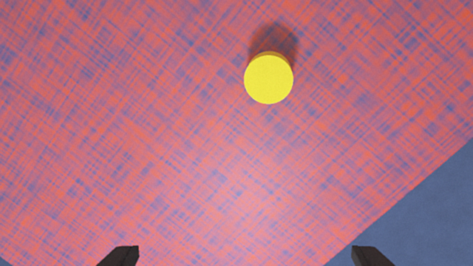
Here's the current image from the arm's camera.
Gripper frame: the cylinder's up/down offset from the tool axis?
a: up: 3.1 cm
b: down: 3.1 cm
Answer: a
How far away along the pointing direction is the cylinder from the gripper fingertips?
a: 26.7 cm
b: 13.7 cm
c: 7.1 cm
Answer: a
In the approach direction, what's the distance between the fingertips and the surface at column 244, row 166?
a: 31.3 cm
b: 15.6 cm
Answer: a
